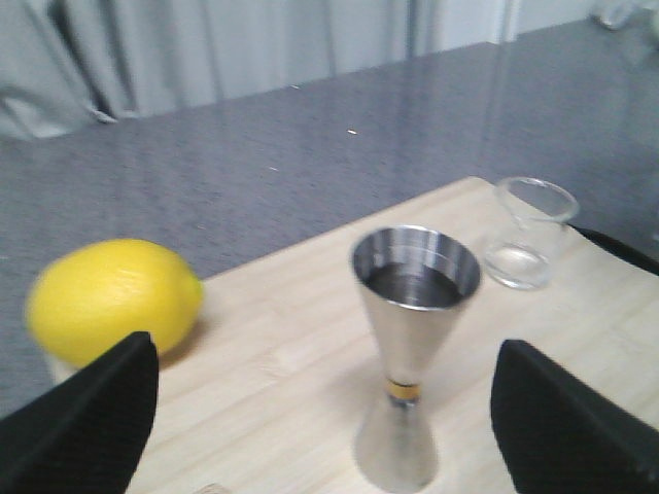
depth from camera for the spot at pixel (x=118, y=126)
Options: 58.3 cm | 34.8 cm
58.3 cm
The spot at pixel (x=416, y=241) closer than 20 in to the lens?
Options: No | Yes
Yes
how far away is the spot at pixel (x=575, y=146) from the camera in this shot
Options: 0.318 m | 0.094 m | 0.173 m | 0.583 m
0.583 m
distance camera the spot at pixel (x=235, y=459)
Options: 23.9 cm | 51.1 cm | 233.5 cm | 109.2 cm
23.9 cm
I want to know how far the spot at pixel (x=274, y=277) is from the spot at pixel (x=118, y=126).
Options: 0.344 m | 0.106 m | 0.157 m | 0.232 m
0.344 m
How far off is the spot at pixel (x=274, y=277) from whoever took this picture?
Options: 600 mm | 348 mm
348 mm
